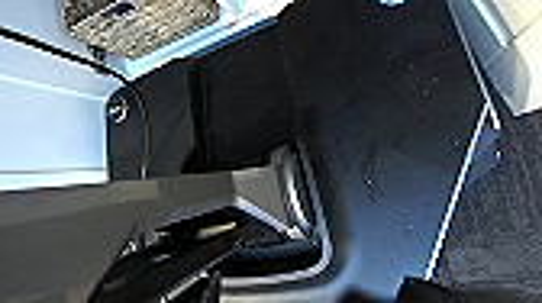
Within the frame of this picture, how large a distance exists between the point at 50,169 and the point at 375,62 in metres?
0.647

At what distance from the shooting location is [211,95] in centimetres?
54.5

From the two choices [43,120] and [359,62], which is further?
[43,120]

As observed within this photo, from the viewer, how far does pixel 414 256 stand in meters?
0.340

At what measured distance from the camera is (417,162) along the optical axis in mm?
354

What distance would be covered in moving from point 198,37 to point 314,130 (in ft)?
1.628

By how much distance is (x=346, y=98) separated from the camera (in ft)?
1.318

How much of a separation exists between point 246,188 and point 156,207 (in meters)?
0.113

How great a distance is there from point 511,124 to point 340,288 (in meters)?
0.499

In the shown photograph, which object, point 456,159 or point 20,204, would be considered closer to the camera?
point 20,204

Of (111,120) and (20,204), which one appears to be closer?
(20,204)

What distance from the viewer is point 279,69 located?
49.1 centimetres

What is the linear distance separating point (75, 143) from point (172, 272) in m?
0.594

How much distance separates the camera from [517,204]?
0.553 metres

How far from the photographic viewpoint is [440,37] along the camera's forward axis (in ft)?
1.193

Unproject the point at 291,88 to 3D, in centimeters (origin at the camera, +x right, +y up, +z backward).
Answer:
(4.5, 10.2, -43.8)

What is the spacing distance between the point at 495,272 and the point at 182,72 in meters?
0.740

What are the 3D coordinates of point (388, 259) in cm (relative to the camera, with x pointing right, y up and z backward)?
(15.6, -13.2, -35.0)

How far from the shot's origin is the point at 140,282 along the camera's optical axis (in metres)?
0.159

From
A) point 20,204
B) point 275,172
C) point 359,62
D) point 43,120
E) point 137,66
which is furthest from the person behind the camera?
point 137,66

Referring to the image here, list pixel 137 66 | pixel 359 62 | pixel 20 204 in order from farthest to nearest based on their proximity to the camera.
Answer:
pixel 137 66, pixel 359 62, pixel 20 204

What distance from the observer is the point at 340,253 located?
14.65 inches

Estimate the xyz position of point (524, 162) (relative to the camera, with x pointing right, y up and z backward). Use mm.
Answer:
(513, -17, -549)
